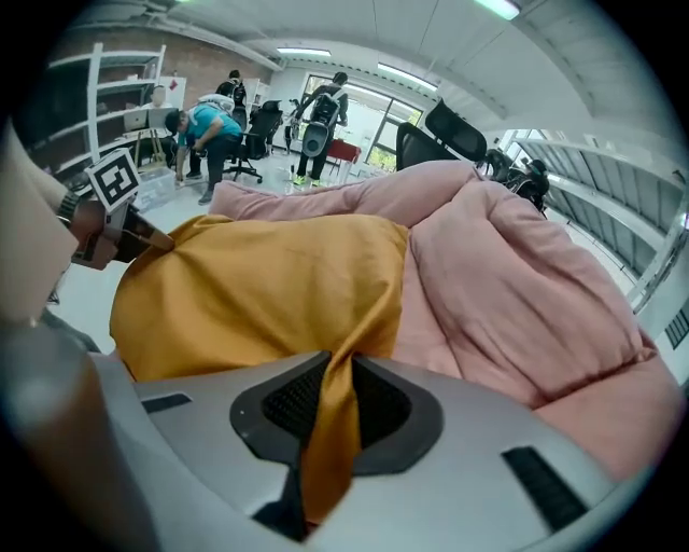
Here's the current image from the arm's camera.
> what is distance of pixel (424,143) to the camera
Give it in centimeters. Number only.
48.9
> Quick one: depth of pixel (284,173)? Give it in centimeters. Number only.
252.0
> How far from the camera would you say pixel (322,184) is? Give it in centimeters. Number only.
269.2
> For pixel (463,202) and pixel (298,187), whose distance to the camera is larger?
pixel (298,187)
